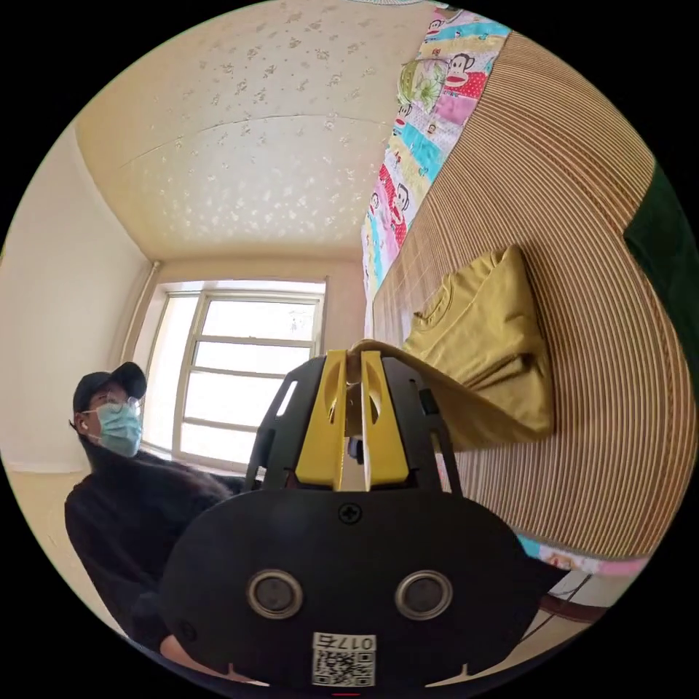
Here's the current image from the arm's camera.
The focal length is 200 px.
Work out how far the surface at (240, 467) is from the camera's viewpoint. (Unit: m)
1.586
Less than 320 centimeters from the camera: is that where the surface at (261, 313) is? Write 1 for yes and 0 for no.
1
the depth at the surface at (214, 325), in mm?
2001
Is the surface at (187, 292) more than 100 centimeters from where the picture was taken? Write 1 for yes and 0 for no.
1
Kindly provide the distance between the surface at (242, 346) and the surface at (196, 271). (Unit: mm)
1104
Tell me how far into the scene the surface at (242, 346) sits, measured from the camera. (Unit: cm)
197.0
